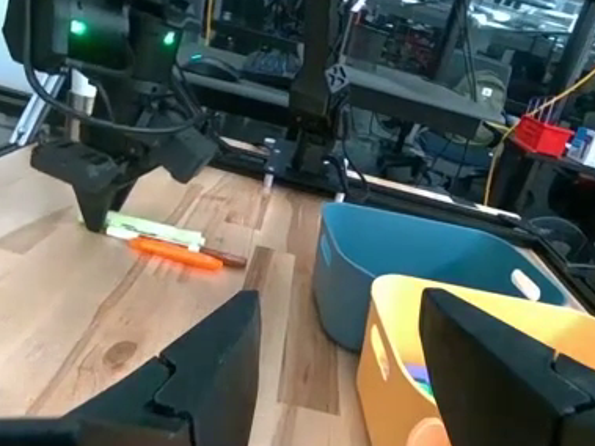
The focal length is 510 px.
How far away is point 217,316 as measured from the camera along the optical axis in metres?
0.091

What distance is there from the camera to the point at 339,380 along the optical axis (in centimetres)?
37.5

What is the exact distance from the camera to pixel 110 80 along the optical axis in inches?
16.32

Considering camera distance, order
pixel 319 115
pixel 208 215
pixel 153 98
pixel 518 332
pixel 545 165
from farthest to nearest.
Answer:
1. pixel 545 165
2. pixel 319 115
3. pixel 208 215
4. pixel 153 98
5. pixel 518 332

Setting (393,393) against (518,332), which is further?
(393,393)

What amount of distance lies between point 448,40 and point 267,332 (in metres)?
1.515

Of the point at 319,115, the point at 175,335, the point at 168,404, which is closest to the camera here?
the point at 168,404

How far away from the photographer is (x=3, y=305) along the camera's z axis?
353 millimetres

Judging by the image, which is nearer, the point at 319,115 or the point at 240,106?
the point at 319,115

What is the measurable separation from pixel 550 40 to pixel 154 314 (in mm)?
3468

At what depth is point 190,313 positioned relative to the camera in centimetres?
40.3

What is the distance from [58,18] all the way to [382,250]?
1.126ft

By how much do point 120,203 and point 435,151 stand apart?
2.825 meters

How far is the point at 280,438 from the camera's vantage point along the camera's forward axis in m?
0.307

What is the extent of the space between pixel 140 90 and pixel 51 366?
0.230m

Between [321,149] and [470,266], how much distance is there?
301 millimetres

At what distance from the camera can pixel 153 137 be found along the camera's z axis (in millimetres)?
442

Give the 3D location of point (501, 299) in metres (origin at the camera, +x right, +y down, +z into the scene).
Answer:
(0.152, 0.057, 0.381)

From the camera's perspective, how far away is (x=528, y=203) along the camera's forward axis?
2638 millimetres

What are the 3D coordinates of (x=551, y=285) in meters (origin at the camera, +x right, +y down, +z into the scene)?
(0.227, 0.055, 0.456)

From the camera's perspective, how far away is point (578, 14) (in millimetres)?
3107

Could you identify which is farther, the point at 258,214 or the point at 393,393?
the point at 258,214

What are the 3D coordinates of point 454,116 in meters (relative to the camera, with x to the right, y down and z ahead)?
(0.330, -0.223, 1.075)
